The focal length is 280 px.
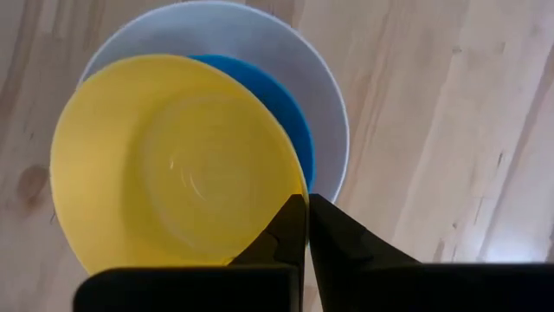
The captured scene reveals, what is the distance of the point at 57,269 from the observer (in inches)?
8.47

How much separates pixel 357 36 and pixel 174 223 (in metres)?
0.200

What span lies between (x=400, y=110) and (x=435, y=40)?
6.9 centimetres

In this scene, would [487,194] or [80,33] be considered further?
[487,194]

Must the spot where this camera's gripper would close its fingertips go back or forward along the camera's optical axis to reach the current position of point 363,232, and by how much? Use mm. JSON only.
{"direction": "back", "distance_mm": 37}

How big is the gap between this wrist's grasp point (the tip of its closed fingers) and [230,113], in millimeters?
58

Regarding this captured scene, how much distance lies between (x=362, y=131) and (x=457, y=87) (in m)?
0.098

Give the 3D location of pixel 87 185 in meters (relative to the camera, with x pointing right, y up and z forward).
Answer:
(-0.094, -0.014, 0.137)

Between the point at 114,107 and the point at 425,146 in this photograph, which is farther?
the point at 425,146

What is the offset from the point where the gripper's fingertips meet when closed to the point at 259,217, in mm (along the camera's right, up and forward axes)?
(-21, -13, 38)

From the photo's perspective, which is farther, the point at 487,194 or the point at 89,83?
the point at 487,194

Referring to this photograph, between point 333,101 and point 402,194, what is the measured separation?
0.404ft

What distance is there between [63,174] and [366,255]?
0.138m

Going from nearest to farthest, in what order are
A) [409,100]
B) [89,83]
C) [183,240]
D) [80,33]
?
[89,83], [183,240], [80,33], [409,100]

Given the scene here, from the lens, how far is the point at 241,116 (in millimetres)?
135

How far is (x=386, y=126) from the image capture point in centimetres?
24.3

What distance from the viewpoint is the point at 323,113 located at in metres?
0.186

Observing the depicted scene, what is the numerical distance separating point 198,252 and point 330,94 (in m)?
0.124

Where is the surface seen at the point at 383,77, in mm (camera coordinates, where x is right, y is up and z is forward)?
(89, 68, 239)

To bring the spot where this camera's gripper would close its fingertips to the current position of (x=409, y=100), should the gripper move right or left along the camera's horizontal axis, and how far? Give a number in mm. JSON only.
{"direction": "right", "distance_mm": 104}

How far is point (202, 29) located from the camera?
0.172 meters

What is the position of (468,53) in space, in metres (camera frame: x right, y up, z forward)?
(0.170, 0.093, 0.248)

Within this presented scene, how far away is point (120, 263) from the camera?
139 mm

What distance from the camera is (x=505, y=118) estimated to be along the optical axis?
25.8cm

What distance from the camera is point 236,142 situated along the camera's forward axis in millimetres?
141

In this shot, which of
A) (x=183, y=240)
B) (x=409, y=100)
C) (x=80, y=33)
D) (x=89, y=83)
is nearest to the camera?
(x=89, y=83)

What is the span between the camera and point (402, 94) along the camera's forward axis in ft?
0.795
